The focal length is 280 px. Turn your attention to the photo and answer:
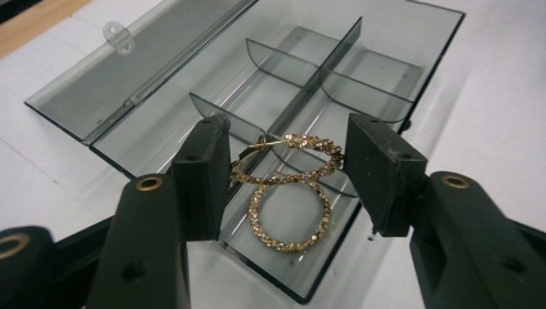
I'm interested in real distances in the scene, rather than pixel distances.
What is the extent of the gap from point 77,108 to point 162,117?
0.07 m

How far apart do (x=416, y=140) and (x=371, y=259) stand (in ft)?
0.26

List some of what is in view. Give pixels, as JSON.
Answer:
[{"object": "gold twisted hoop earring", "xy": [310, 140]}]

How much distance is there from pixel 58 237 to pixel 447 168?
22.6cm

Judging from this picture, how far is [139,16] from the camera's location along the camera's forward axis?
0.867ft

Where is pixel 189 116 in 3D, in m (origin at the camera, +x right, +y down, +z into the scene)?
(-0.057, -0.026, 0.192)

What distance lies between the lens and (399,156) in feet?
0.26

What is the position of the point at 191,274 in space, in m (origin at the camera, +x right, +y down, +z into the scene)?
(-0.041, 0.061, 0.141)

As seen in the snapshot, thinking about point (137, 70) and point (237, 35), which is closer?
point (237, 35)

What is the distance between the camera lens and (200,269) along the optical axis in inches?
5.60

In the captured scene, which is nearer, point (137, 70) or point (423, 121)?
point (423, 121)

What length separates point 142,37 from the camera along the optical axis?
9.71 inches

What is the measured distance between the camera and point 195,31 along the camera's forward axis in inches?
9.67

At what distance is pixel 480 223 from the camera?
61mm

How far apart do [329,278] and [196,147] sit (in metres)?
0.10

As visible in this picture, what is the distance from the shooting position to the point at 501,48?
0.681 feet

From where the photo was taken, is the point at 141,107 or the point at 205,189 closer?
the point at 205,189

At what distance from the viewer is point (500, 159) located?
16.2 centimetres
